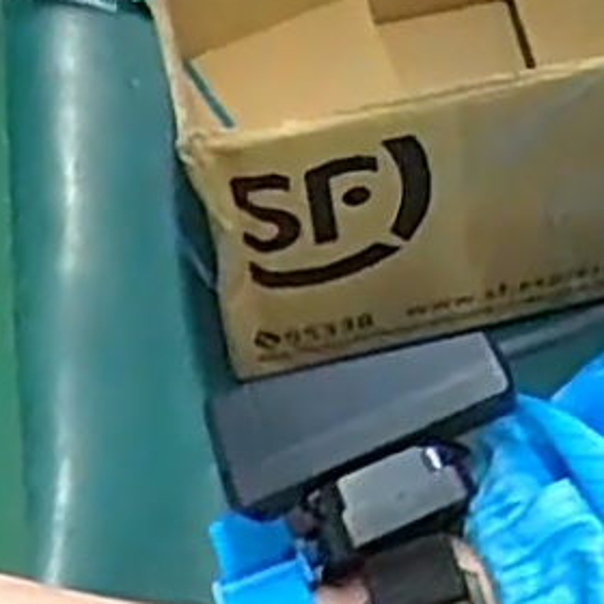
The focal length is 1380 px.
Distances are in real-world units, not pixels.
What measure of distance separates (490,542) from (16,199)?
9.27 inches

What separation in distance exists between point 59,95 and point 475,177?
0.19 m

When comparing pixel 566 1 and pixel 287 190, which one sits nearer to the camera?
pixel 287 190

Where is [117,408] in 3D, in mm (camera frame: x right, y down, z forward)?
(-54, 31, 417)

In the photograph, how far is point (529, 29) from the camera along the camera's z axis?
1.663 ft

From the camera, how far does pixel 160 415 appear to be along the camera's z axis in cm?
41.8

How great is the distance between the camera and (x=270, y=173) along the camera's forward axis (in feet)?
1.15

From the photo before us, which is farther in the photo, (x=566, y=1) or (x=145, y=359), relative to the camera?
(x=566, y=1)

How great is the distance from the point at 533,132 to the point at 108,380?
15.1cm

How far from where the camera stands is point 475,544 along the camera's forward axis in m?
0.32

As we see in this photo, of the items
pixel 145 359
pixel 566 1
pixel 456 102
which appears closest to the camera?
pixel 456 102

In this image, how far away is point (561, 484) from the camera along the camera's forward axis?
0.31m

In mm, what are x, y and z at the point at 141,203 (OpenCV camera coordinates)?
(-52, -32, 458)

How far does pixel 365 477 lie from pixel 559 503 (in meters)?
0.04

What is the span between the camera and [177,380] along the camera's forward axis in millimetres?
427

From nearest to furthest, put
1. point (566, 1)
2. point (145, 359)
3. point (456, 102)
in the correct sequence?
point (456, 102)
point (145, 359)
point (566, 1)

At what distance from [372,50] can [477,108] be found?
0.548 feet

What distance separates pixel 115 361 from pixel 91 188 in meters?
0.07

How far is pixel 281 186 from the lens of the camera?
0.35 meters

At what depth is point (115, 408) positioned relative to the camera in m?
0.42

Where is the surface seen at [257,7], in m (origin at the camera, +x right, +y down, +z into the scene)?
(-0.016, -0.108, 0.504)

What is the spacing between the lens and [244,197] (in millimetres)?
358
